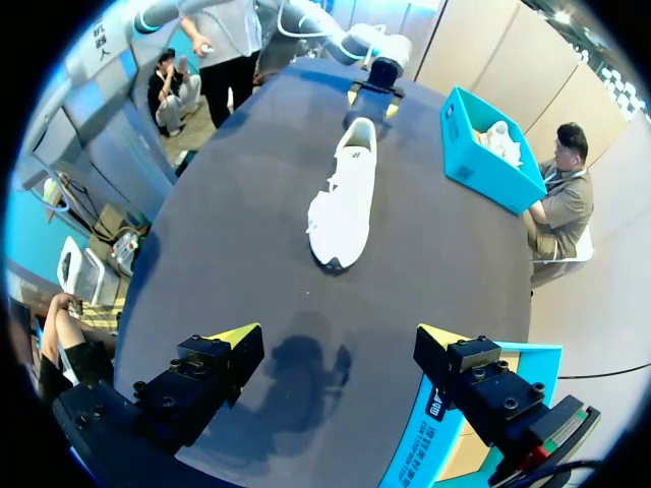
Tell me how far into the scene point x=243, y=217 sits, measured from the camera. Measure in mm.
387 millimetres

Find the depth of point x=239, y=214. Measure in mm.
388 millimetres

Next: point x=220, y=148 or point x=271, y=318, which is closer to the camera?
Point x=271, y=318

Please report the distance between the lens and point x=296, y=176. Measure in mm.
433 millimetres

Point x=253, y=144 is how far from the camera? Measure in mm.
453 millimetres

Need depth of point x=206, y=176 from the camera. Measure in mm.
409 millimetres

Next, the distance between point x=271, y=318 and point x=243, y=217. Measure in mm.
202 millimetres

